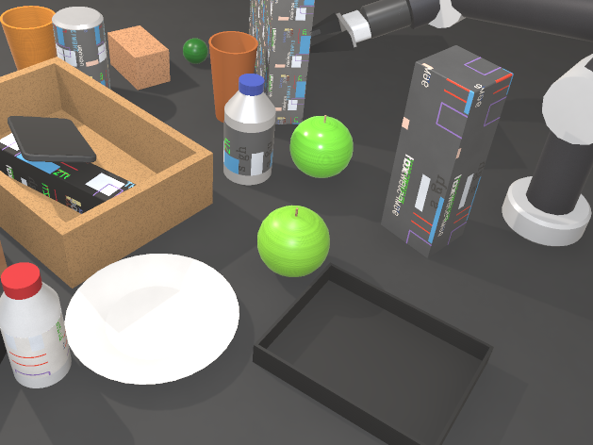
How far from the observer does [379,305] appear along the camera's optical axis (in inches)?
28.66

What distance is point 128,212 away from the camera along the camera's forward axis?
0.726 metres

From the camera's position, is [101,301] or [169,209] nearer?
[101,301]

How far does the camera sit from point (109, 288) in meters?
0.708

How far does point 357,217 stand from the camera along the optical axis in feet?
2.756

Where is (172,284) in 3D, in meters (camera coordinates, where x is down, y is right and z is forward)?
(0.065, -0.130, 0.725)

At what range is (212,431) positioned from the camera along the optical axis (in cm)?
60.7

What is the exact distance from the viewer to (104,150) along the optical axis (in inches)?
35.22

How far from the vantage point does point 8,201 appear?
0.721 m

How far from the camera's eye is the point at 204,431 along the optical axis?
607 mm

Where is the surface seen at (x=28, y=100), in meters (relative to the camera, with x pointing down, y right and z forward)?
(-0.161, -0.353, 0.908)

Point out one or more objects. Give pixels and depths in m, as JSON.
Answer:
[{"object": "box", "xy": [443, 147], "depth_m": 0.706}, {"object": "bottle", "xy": [32, 327], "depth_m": 0.573}, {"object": "tray", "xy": [375, 361], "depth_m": 0.674}, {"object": "cup", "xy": [230, 64], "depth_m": 0.898}]

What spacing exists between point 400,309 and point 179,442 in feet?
0.845

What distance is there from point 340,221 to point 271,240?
14.4 centimetres

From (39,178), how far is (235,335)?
312 millimetres

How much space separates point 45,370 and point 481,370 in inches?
15.63
